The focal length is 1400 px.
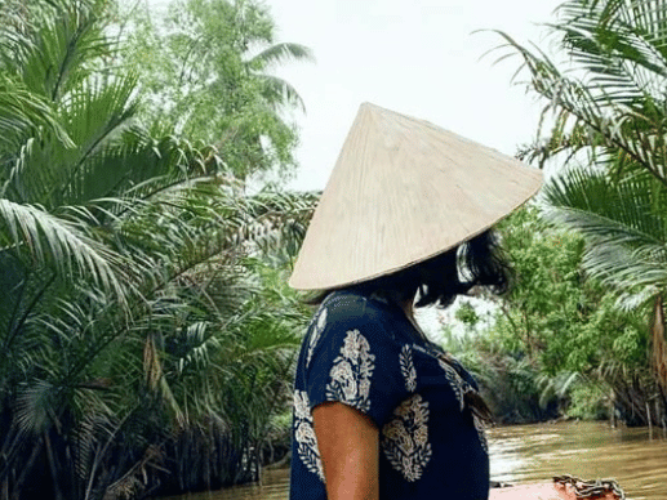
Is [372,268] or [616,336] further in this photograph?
[616,336]

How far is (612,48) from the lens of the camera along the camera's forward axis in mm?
8012

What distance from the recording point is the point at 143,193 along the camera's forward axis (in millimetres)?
12678

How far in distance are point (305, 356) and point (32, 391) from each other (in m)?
12.4

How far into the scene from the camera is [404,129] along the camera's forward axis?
2215 millimetres

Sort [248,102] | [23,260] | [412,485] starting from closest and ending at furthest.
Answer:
1. [412,485]
2. [23,260]
3. [248,102]

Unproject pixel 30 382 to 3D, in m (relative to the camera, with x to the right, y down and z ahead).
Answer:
(-3.07, 1.34, 14.33)

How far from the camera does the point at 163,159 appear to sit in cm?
1269

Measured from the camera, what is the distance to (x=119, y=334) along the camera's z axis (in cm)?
1443

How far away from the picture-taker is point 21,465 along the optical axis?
15823mm

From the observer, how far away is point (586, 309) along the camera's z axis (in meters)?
26.7

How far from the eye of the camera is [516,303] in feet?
88.6

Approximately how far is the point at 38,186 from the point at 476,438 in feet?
33.8

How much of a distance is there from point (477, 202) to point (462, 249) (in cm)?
14

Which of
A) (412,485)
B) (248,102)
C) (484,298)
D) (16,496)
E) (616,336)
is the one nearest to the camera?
(412,485)

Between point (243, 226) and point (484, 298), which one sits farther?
point (243, 226)

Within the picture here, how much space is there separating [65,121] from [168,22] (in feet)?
72.0

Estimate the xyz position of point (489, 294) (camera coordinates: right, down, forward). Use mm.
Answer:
(273, 78, 2431)

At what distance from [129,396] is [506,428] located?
1248 inches

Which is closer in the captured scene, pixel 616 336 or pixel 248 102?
pixel 616 336

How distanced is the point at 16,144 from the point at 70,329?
2.77m

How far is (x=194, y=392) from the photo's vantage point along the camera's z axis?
1646 centimetres

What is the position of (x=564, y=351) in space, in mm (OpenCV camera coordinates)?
(4427, 1943, 26618)
